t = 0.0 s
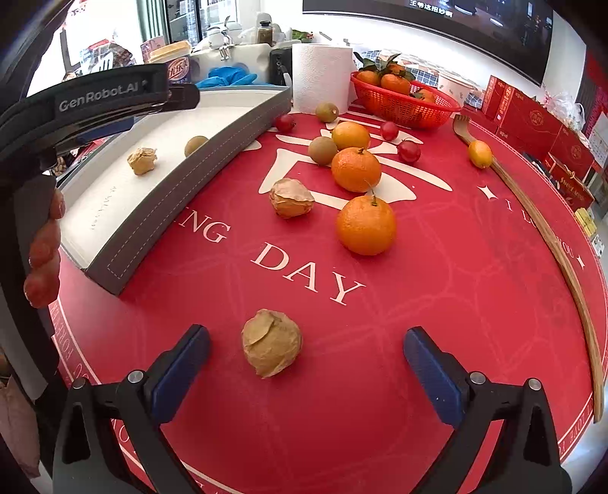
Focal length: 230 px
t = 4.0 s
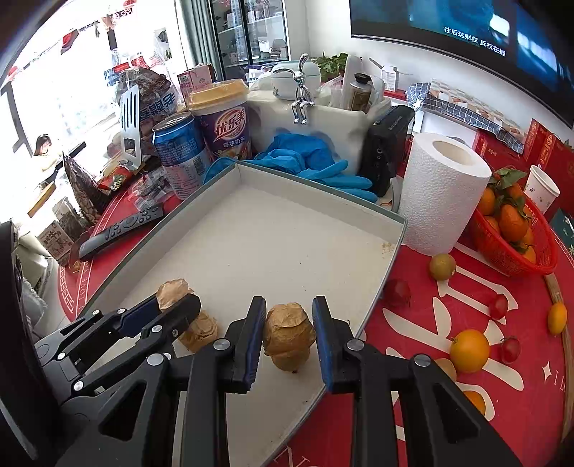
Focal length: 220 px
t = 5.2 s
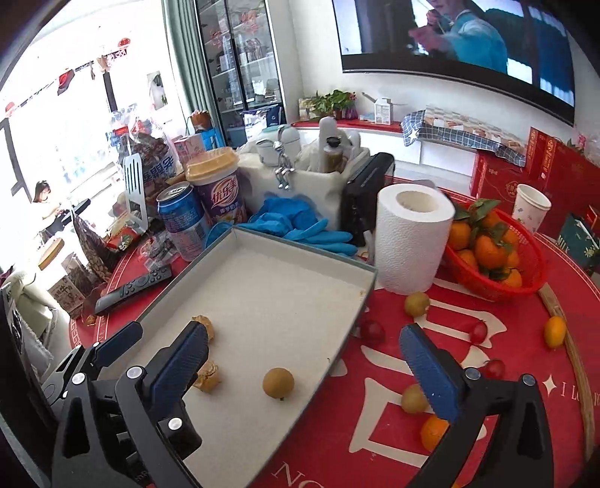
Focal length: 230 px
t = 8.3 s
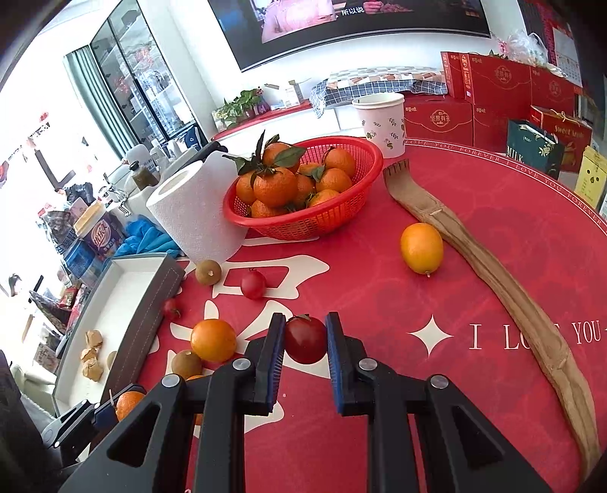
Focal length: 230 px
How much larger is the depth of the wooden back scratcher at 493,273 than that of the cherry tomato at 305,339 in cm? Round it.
2 centimetres
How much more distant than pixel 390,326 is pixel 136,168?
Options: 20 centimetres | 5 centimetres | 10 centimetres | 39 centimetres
10 centimetres
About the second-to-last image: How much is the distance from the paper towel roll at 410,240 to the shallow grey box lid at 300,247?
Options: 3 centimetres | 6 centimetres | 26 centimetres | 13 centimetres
13 centimetres
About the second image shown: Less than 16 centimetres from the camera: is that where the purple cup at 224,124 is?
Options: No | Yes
No
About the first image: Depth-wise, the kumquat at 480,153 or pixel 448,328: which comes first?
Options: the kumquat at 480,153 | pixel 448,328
pixel 448,328
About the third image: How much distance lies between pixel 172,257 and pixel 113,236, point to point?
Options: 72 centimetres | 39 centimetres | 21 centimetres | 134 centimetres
21 centimetres
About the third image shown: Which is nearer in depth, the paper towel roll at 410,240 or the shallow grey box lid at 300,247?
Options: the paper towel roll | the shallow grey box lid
the paper towel roll
